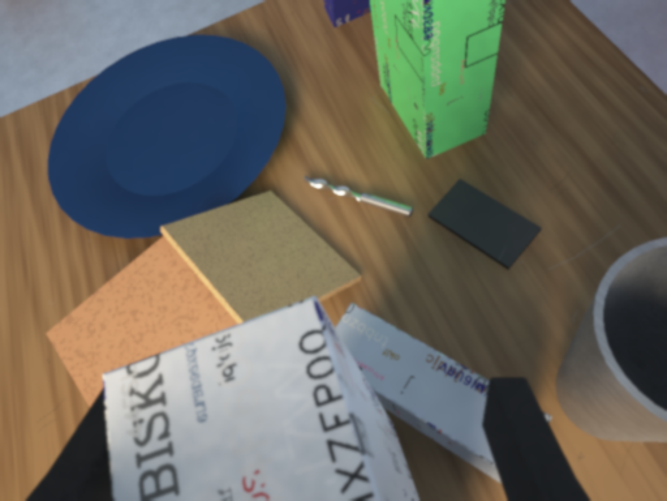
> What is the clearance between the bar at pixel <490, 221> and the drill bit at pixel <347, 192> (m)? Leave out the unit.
0.01
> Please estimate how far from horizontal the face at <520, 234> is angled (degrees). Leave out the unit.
0
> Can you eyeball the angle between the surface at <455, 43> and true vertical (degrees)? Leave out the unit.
0
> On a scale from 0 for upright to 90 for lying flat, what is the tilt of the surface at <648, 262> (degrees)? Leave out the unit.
5
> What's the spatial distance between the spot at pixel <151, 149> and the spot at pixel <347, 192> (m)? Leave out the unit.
0.17
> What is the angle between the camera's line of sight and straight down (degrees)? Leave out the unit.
28
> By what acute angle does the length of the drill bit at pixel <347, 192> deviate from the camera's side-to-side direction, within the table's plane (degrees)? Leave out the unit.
26
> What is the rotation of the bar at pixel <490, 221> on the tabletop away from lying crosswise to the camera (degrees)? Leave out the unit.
43
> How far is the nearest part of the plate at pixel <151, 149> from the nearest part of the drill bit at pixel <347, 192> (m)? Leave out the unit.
0.03
